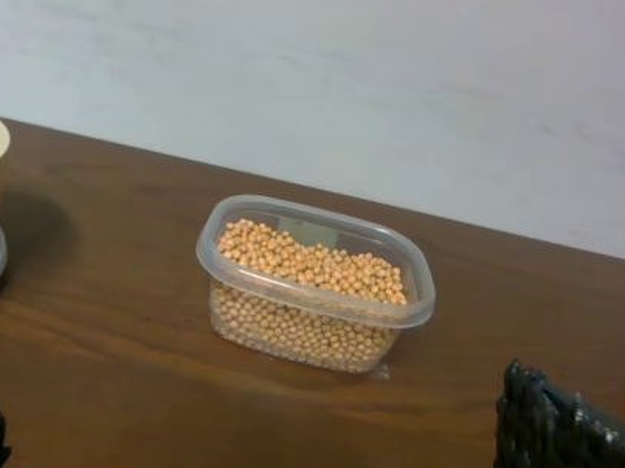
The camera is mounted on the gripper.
Estimate the true distance between pixel (194, 65) and pixel (61, 459). In centimetres, please. Return JSON. Answer: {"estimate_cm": 44.2}
Looking at this photo, what's the depth of pixel (448, 275), in centimetres? Return JSON. Answer: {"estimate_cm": 53.5}
What depth does the camera see pixel (551, 306) at, in centimetres? Return JSON. Answer: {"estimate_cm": 54.1}
Taking depth into account, what's the distance between pixel (546, 461) and pixel (594, 448), in centimetres? Return JSON. Answer: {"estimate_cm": 0.9}
is pixel (194, 65) closer than 90 cm to the camera
Return JSON. Answer: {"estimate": true}
What's nearer the camera in this picture, pixel (594, 448) or pixel (61, 459)? Return JSON. Answer: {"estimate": "pixel (594, 448)"}
Estimate how far from the lens pixel (546, 461) is. In centimetres, please. Return JSON. Answer: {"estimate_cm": 8.0}
Let me know the depth of pixel (435, 248). In centimetres, please. Return JSON. Answer: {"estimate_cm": 58.2}
